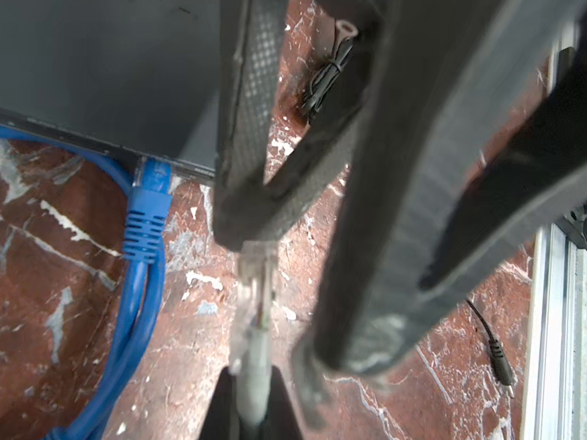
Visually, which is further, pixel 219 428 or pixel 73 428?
pixel 73 428

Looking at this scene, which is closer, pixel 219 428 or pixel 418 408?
pixel 219 428

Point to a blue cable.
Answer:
(145, 220)

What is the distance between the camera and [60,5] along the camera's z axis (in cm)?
10.0

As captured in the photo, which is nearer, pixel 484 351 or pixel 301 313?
pixel 301 313

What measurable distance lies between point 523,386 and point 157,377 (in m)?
0.250

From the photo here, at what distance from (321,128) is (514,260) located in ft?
0.843

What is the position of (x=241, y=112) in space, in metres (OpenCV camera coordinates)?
(-0.010, -0.020, 0.068)

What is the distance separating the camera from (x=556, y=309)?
31.2cm

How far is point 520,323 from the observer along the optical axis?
0.280 metres

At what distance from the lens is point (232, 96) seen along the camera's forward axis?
66 mm

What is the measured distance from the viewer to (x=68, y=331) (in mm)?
116

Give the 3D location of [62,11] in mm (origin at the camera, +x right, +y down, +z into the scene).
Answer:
(-74, -63, 100)

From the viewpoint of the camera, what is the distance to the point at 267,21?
64 millimetres

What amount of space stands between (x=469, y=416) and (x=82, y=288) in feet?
0.741

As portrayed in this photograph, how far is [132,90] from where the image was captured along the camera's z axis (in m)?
0.111

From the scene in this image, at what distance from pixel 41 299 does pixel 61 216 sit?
0.086 ft

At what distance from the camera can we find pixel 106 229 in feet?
0.411
